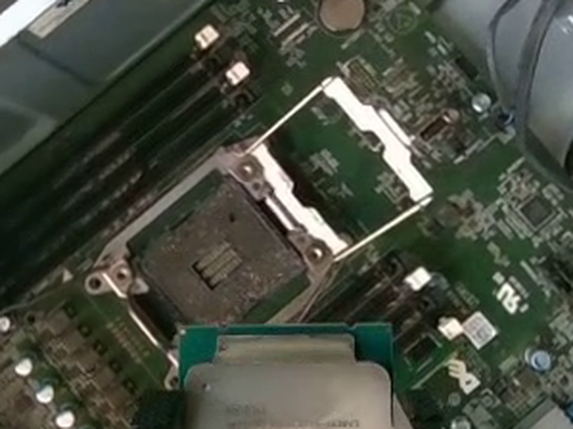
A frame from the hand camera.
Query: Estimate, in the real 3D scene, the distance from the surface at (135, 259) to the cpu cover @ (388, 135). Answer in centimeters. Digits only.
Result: 12.3
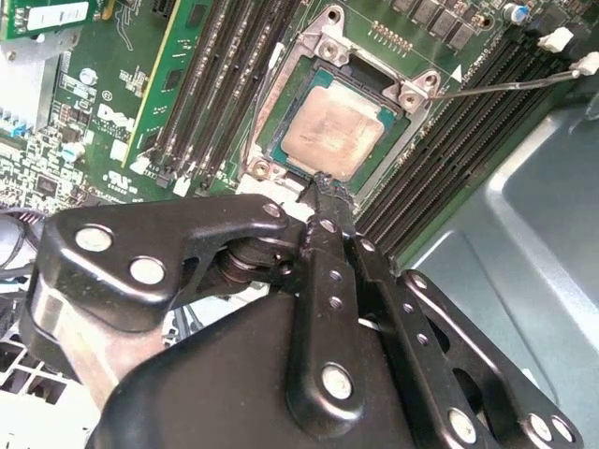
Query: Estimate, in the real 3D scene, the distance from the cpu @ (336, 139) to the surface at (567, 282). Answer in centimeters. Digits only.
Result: 11.8
